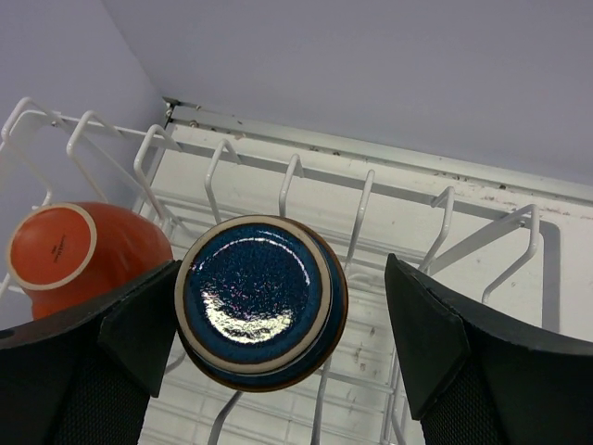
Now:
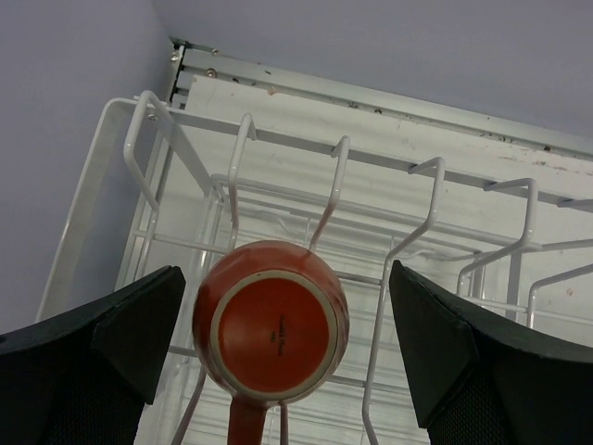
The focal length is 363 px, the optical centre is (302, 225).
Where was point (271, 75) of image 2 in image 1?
[243, 125]
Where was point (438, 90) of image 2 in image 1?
[387, 133]
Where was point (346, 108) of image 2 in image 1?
[307, 150]
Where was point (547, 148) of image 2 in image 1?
[502, 186]
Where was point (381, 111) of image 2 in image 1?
[339, 154]
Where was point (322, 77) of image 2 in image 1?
[288, 126]
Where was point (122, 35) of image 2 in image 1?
[113, 91]
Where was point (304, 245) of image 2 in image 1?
hidden
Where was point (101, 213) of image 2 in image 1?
hidden
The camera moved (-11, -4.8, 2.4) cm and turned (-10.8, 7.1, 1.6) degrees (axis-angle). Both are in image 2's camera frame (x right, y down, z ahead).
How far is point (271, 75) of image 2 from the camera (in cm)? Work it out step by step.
Match in image 1: (243, 125)
Lens distortion: small
With the camera's turn undone = (243, 125) rotated by (10.8, -7.1, -1.6) degrees = (185, 44)
Disparity in x = 185 - 271 = -86 px
Pixels from centre = 185 - 302 = -117 px
Depth = (focal length * move right - pixels from centre * move ahead) / disparity = (363 * (-11) - (-117) * 2.4) / (-86) = (-3993 - (-280.8)) / (-86) = -3712.2 / (-86) = 43.2 cm
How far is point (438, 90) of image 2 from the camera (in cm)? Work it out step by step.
Match in image 1: (387, 133)
Lens distortion: small
With the camera's turn undone = (387, 133) rotated by (10.8, -7.1, -1.6) degrees = (341, 57)
Disparity in x = 341 - 438 = -97 px
Pixels from centre = 341 - 302 = 39 px
Depth = (focal length * move right - pixels from centre * move ahead) / disparity = (363 * (-11) - 39 * 2.4) / (-97) = (-3993 - 93.6) / (-97) = -4086.6 / (-97) = 42.1 cm
